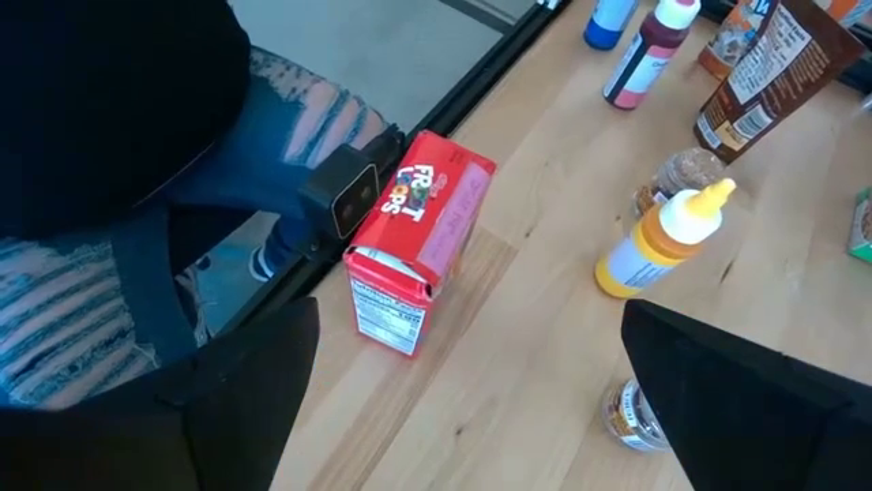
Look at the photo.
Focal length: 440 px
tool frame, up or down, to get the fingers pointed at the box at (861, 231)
Down.
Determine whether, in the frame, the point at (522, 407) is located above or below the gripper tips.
Below.
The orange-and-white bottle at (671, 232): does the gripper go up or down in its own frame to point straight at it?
Down.
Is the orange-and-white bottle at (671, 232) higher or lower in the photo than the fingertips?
Higher.
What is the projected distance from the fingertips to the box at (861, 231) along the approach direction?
23.4cm.
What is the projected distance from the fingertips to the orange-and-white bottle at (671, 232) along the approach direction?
13.1cm.
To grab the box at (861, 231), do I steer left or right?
Right.
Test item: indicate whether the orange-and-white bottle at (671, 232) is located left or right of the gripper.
Right.
